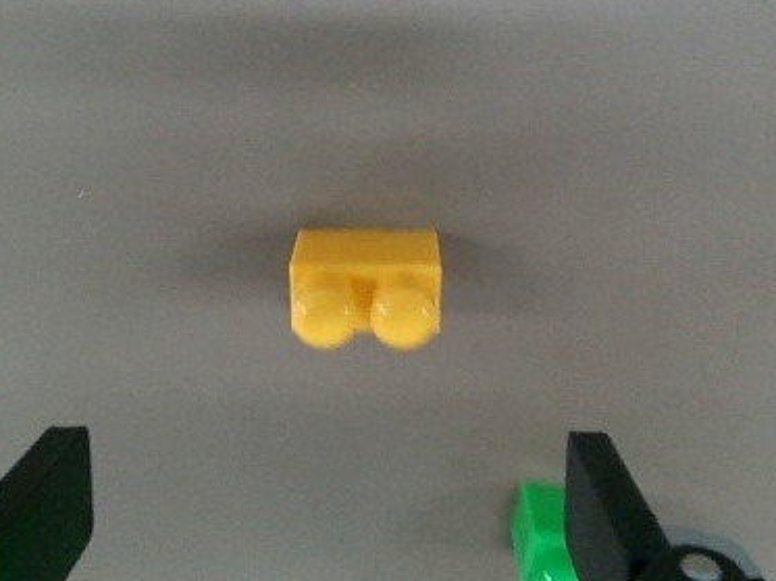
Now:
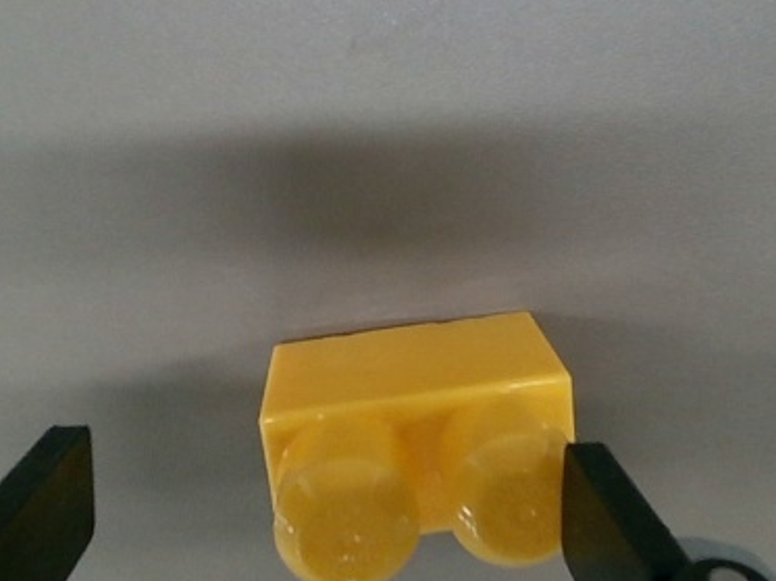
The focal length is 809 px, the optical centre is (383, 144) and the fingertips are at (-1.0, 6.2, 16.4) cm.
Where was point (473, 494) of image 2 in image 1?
[385, 313]
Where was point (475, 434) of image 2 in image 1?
[389, 287]
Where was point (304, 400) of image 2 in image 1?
[312, 260]
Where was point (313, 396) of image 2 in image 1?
[317, 258]
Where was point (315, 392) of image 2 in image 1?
[318, 256]
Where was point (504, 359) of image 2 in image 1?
[411, 253]
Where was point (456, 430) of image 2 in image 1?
[381, 284]
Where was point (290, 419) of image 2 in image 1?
[304, 267]
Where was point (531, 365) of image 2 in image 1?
[424, 258]
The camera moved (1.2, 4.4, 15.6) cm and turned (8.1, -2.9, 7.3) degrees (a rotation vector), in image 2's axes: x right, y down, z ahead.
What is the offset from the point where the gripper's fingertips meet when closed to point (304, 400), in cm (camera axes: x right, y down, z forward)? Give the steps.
Match in image 1: (312, 260)
Lens distortion: small
Without the rotation = (312, 260) rotated by (-8.1, 2.9, -7.3) degrees = (375, 385)
Shift in x = 375 − 304 = 71 px
Pixels from centre = 375 − 383 = -8 px
Depth = (focal length × move right − pixels from centre × move ahead) / shift = (809 × 1.2 − (-8) × 15.6) / 71 = (970.8 − (-124.8)) / 71 = 1095.6 / 71 = 15.4 cm
Right of the camera = (x − centre x) × depth / focal length = (304 − 383) × 15.4 / 809 = -1.5 cm
Down from the camera = (y − centre y) × depth / focal length = (400 − 144) × 15.4 / 809 = 4.9 cm
Offset = (right, down, depth) − fingertips = (-1.5, 4.9, 15.4) − (-1.0, 6.2, 16.4) = (-0.5, -1.3, -1.0) cm
Between the fingers? maybe
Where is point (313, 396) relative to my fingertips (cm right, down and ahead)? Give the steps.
Match in image 1: (317, 258)
Lens distortion: small
Without the rotation = (317, 258) rotated by (-8.1, 2.9, -7.3) degrees = (379, 382)
Shift in x = 379 − 313 = 66 px
Pixels from centre = 379 − 383 = -4 px
Depth = (focal length × move right − pixels from centre × move ahead) / shift = (809 × 1.2 − (-4) × 15.6) / 66 = (970.8 − (-62.4)) / 66 = 1033.2 / 66 = 15.7 cm
Right of the camera = (x − centre x) × depth / focal length = (313 − 383) × 15.7 / 809 = -1.4 cm
Down from the camera = (y − centre y) × depth / focal length = (396 − 144) × 15.7 / 809 = 4.9 cm
Offset = (right, down, depth) − fingertips = (-1.4, 4.9, 15.7) − (-1.0, 6.2, 16.4) = (-0.4, -1.3, -0.7) cm
Between the fingers? maybe
